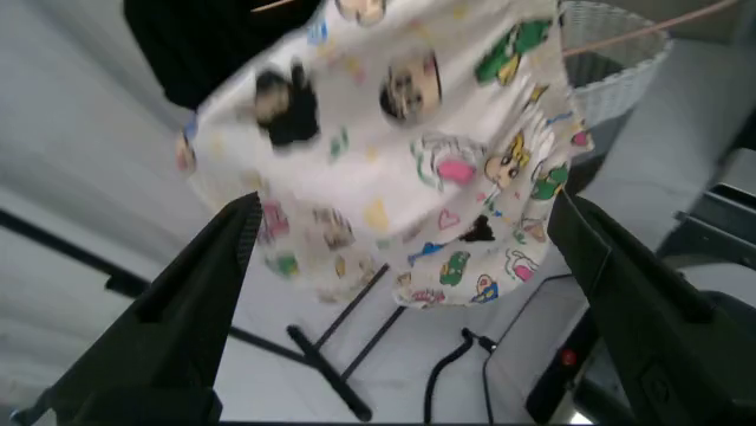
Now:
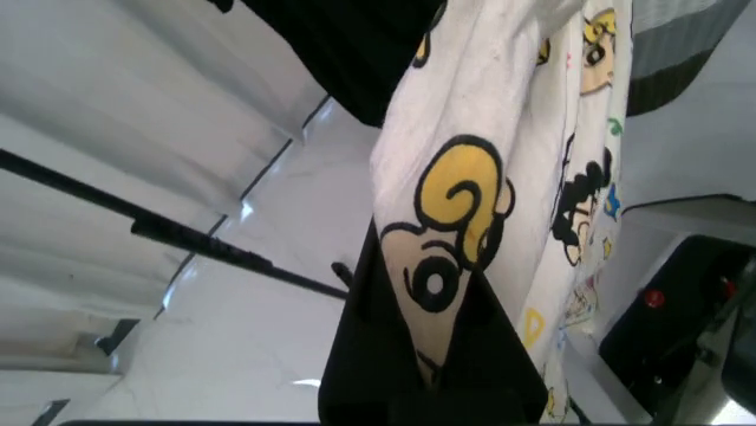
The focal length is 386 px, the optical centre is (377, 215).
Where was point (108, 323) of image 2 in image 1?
[32, 392]
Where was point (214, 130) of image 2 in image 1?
[179, 193]
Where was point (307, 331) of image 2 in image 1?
[257, 396]
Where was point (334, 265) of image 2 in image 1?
[290, 328]
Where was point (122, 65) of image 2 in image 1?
[98, 129]
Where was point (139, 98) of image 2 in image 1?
[110, 160]
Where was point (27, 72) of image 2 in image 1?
[2, 131]
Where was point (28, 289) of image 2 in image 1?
out of view
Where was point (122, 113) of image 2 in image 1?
[90, 172]
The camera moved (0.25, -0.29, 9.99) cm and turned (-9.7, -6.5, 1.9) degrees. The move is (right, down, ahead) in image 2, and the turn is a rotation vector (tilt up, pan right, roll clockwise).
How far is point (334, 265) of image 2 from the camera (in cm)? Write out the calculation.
Same point in image 1: (290, 328)
Lens distortion: small
Without the rotation = (290, 328) rotated by (9.7, 6.5, -1.9) degrees = (340, 260)
Disparity in x = 340 − 334 = 6 px, too small to triangulate
Estimated depth ≈ 126.0 cm
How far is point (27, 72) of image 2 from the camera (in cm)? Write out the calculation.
Same point in image 1: (2, 131)
Lens distortion: too large to triangulate
Estimated depth ≈ 97.7 cm
